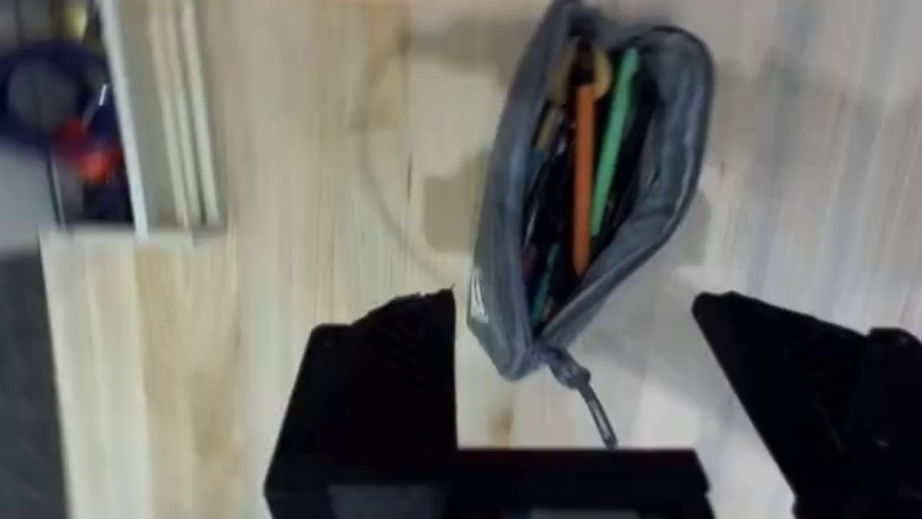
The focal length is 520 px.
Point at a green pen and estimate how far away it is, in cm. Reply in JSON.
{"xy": [628, 65], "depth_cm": 30.7}
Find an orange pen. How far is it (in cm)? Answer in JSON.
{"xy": [584, 72], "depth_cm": 30.5}
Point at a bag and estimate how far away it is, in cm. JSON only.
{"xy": [677, 56], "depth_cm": 28.1}
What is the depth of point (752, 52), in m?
0.323
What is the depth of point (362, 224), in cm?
39.0
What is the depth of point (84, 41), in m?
0.358
